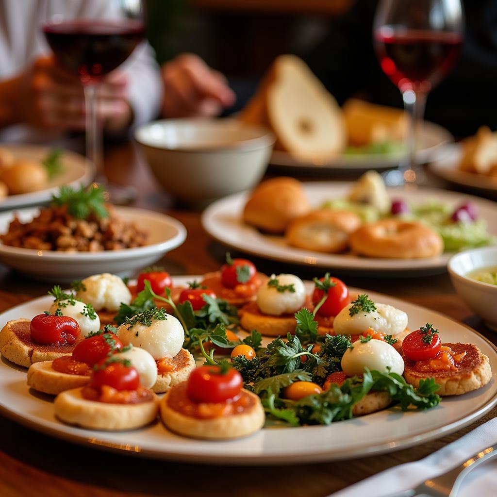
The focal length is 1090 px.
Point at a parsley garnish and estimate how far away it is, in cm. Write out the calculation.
Pixel: (82, 201)
Opposite edges: (52, 197), (104, 205)
Apparent size = √((104 − 52)² + (205 − 197)²) = 53 px
True size ≈ 4.3 cm
Depth = focal length × true size ÷ apparent size = 1090 × 4.3 ÷ 53 = 88.4 cm
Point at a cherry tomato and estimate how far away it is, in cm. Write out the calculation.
Pixel: (213, 384)
Opposite edges: (187, 386), (242, 382)
Apparent size = √((242 − 187)² + (386 − 382)²) = 55 px
True size ≈ 3.1 cm
Depth = focal length × true size ÷ apparent size = 1090 × 3.1 ÷ 55 = 61.4 cm
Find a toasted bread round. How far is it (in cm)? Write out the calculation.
Pixel: (215, 423)
Opposite edges: (163, 422), (264, 421)
Apparent size = √((264 − 163)² + (422 − 421)²) = 101 px
True size ≈ 5.5 cm
Depth = focal length × true size ÷ apparent size = 1090 × 5.5 ÷ 101 = 59.4 cm
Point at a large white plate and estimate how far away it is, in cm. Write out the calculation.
Pixel: (373, 160)
Opposite edges: (269, 163), (453, 140)
Apparent size = √((453 − 269)² + (163 − 140)²) = 185 px
True size ≈ 22.8 cm
Depth = focal length × true size ÷ apparent size = 1090 × 22.8 ÷ 185 = 134.3 cm
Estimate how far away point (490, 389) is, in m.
0.66
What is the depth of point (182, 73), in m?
1.67
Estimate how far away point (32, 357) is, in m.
0.68
